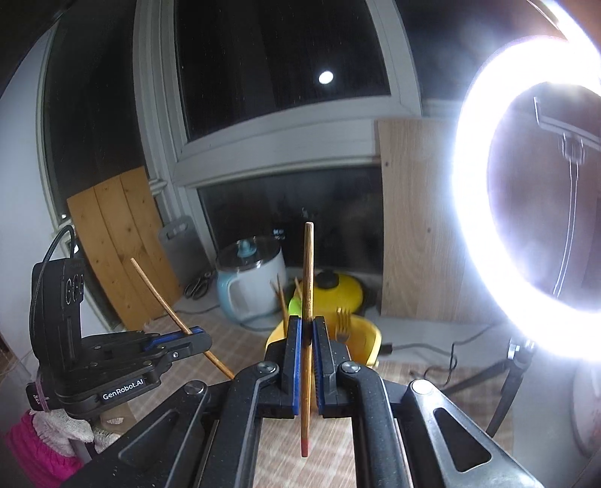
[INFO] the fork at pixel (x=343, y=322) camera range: 32.8 centimeters.
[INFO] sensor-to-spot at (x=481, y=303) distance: 38.0 centimeters.
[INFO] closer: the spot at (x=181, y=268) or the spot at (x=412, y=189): The spot at (x=412, y=189).
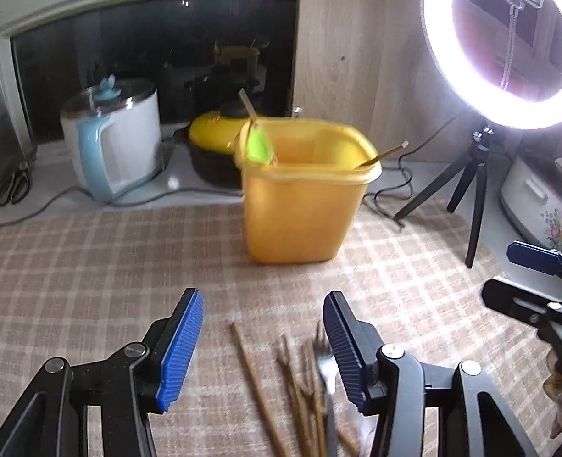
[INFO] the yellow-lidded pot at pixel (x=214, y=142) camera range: 38.2 centimeters.
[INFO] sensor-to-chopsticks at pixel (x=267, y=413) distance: 20.9 centimeters.
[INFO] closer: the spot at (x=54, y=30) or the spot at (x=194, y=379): The spot at (x=194, y=379).
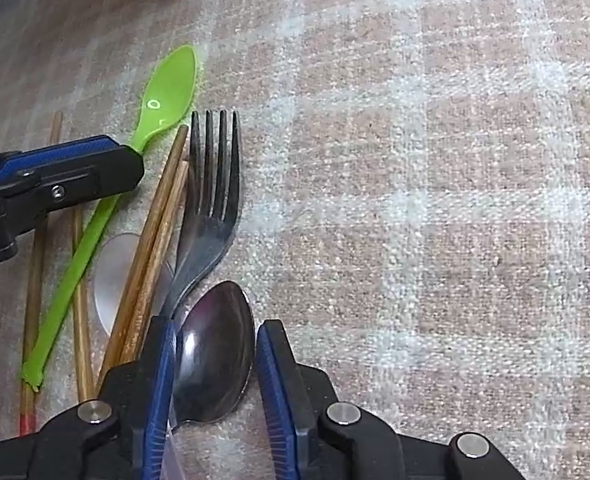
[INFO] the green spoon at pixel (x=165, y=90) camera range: 18.2 centimeters.
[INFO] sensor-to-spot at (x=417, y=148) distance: 12.6 centimeters.
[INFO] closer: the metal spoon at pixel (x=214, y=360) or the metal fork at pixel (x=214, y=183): The metal spoon.
